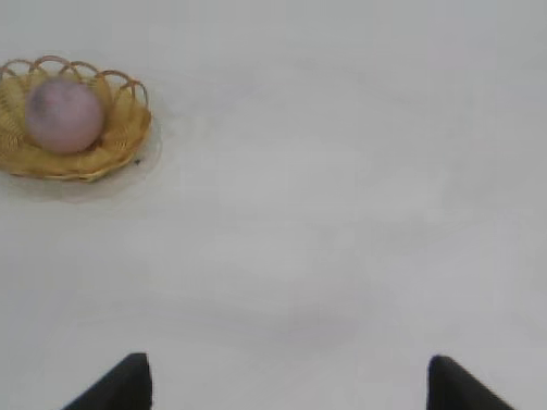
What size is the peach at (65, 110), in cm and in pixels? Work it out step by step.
Actual size ≈ 6.5 cm
Endpoints: (65, 76), (65, 153)
Size in the image = 153 − 76 = 77 px
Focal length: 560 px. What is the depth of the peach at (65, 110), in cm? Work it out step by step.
Distance from the camera = focal length × actual size / size in the image = 560 × 6.5 / 77 = 47.3 cm
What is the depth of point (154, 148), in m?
0.498
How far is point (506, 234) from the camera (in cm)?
44.0
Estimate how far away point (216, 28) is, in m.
0.577
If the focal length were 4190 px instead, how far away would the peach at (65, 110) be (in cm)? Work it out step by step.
Distance from the camera = focal length × actual size / size in the image = 4190 × 6.5 / 77 = 353.7 cm
